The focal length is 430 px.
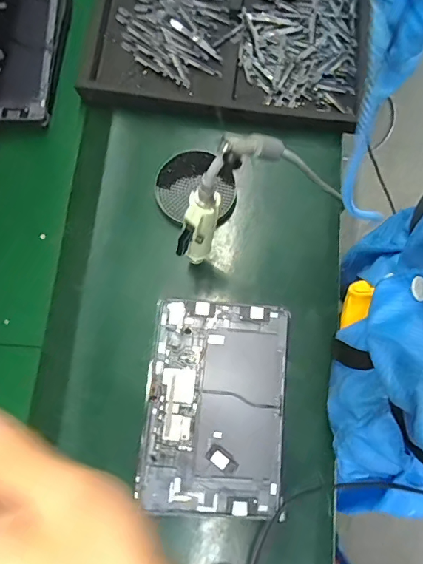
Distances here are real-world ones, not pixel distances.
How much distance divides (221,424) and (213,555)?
152 mm

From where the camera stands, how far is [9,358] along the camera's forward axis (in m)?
0.602

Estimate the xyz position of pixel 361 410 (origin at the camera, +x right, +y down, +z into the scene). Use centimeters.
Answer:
(16.3, 14.0, 45.5)

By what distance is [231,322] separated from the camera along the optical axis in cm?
56.9

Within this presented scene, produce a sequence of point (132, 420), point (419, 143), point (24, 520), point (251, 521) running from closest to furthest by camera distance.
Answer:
point (24, 520), point (251, 521), point (132, 420), point (419, 143)

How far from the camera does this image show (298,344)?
0.587 m

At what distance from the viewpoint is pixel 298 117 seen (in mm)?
627

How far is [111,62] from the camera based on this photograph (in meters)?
0.660

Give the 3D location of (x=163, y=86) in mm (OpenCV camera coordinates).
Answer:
(-70, -295, 658)

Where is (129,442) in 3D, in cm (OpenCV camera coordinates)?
(-10.2, 20.4, 57.1)

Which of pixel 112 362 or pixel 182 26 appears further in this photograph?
pixel 182 26

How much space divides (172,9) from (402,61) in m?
0.565

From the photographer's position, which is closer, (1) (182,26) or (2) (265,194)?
(2) (265,194)

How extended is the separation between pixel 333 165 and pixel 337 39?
0.201 metres

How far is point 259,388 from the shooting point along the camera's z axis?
1.818 feet

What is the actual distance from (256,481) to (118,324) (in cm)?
26.6

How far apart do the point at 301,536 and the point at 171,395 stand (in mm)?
243

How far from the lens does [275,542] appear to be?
0.546m

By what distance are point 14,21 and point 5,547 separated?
0.782 meters

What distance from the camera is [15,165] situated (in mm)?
659

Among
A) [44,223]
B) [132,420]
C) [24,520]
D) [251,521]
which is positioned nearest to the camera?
[24,520]

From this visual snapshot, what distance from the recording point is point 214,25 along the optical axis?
690 mm

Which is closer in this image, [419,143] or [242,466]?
[242,466]
